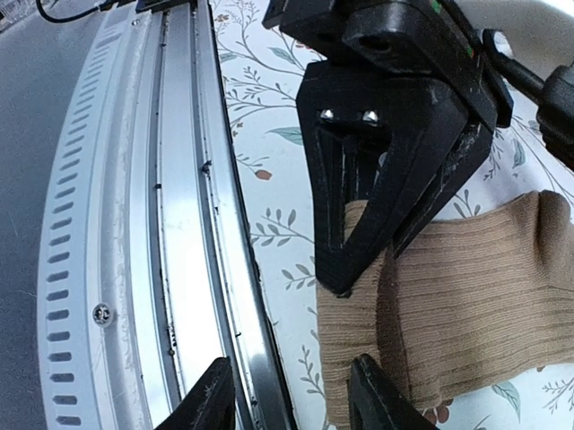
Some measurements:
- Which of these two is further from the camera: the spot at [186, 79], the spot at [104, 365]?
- The spot at [186, 79] sits farther back.
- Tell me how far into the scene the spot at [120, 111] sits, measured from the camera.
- About 0.184 m from the camera.
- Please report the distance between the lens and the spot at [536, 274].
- About 0.113 m from the camera.
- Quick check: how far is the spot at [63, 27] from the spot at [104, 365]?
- About 0.427 m, straight-line.
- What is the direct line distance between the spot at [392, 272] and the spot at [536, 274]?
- roughly 0.083 m
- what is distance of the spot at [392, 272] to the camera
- Around 0.108 m.
